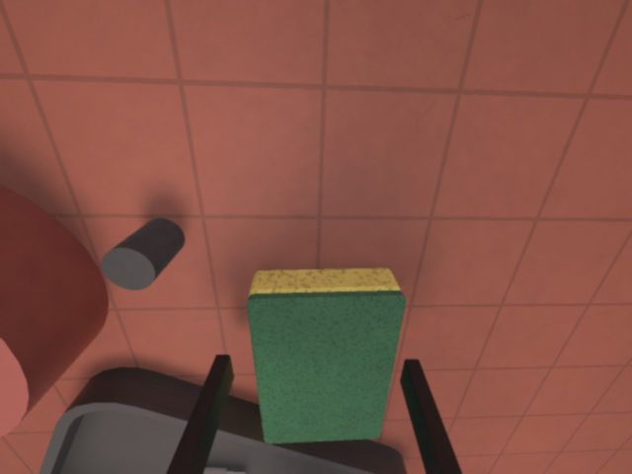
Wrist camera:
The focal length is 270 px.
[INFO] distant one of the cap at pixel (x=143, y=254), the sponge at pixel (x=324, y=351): sponge
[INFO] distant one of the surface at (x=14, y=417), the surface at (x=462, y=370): surface at (x=462, y=370)
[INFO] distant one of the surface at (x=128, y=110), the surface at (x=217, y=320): surface at (x=217, y=320)
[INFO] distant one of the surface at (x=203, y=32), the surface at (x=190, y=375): surface at (x=190, y=375)
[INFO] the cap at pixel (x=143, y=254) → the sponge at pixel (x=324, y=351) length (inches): 3.6
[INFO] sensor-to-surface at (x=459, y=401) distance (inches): 7.8
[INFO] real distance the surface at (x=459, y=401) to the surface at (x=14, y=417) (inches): 9.9
